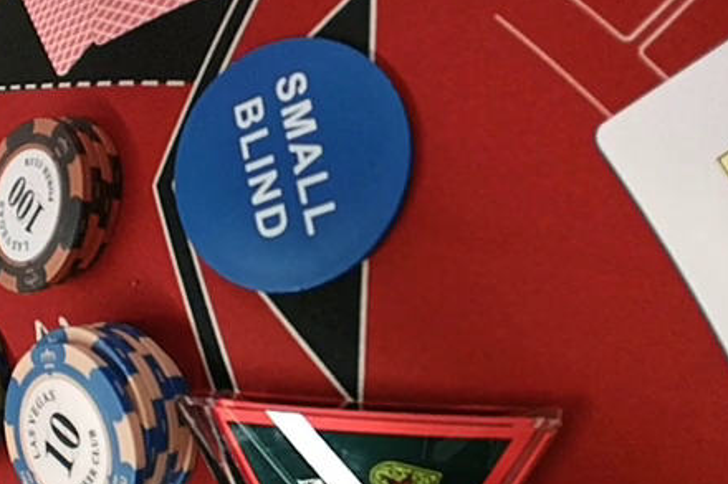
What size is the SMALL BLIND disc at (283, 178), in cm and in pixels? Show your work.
True size ~ 4.8 cm
Edges: (212, 266), (375, 67)
Apparent size = sqrt((375 - 212)**2 + (266 - 67)**2) = 257 px
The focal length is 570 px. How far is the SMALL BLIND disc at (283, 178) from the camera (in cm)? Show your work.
Depth = focal length * true size / apparent size = 570 * 4.8 / 257 = 10.6 cm
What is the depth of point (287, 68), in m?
0.102
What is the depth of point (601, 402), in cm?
8.8
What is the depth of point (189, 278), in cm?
11.3
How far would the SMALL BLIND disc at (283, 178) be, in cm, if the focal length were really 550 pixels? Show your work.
Depth = focal length * true size / apparent size = 550 * 4.8 / 257 = 10.3 cm
